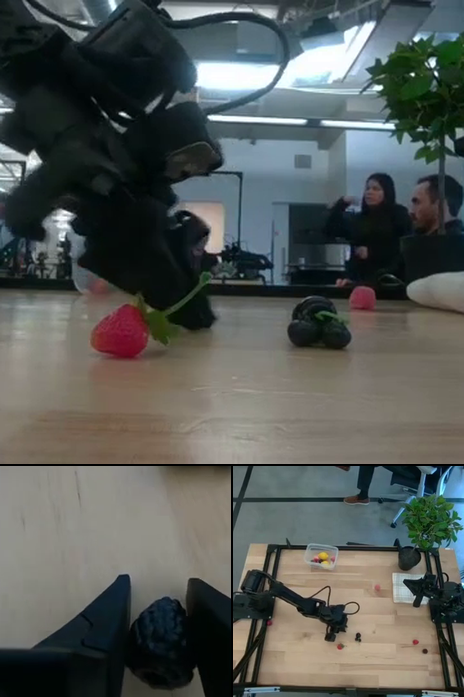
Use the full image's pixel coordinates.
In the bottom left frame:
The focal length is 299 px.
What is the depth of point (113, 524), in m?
0.116
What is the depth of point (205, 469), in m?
0.126
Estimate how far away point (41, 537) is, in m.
0.112
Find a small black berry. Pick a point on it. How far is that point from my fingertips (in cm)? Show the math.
Where the fingertips would meet: pixel (156, 594), depth ≈ 11.0 cm
Small black berry: pixel (156, 640), depth ≈ 8.1 cm
Ahead = object depth − fingertip depth = 8.1 − 11.0 = -2.9 cm
Right of the fingertips ≈ -0.3 cm
Down from the fingertips ≈ 0.8 cm
Total distance = √(ahead² + right² + down²) = √((-2.9)² + (-0.3)² + 0.8²) = 3.0 cm
